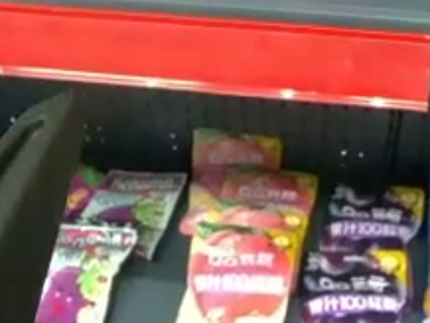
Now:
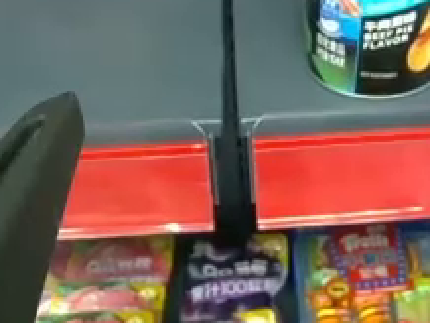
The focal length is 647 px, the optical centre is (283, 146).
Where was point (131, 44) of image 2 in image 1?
out of view
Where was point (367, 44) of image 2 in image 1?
out of view
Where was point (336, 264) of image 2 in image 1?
out of view
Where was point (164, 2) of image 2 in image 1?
out of view
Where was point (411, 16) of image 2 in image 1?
out of view
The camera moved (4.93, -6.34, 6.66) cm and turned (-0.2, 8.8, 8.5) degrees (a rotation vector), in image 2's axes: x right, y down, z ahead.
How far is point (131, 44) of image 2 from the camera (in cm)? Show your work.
In image 1: out of view, so can't triangulate
Depth by eye ≈ 31.9 cm
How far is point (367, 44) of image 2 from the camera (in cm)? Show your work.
In image 1: out of view, so can't triangulate
Depth by eye ≈ 26.4 cm
